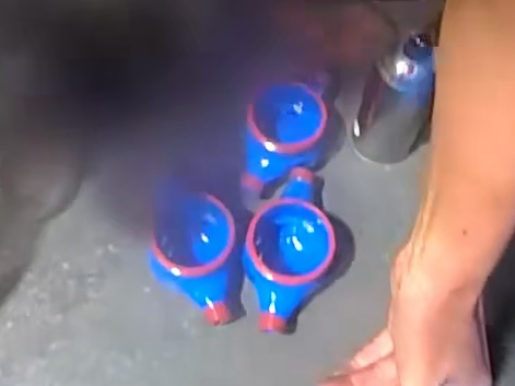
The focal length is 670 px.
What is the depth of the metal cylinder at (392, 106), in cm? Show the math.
Edges: (420, 31), (378, 164)
True size ≈ 14.0 cm
Size in the image = sqrt((420 - 378)^2 + (164 - 31)^2) = 139 px
Depth = focal length * true size / size in the image = 670 * 14.0 / 139 = 67.5 cm
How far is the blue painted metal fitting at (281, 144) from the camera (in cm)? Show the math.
Edges: (278, 83), (277, 183)
True size ≈ 10.6 cm
Size in the image = sqrt((278 - 277)^2 + (183 - 83)^2) = 100 px
Depth = focal length * true size / size in the image = 670 * 10.6 / 100 = 71.0 cm
